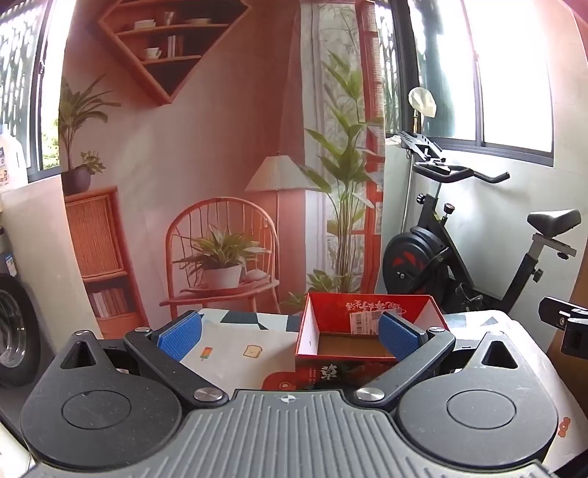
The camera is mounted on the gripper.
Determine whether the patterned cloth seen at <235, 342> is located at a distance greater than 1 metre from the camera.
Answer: no
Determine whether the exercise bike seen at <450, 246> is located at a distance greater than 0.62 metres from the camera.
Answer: yes
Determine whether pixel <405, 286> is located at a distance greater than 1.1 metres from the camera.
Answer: yes
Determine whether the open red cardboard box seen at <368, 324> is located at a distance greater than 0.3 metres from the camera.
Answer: yes
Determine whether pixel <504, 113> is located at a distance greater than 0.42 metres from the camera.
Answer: yes
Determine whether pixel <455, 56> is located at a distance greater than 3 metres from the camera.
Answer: no
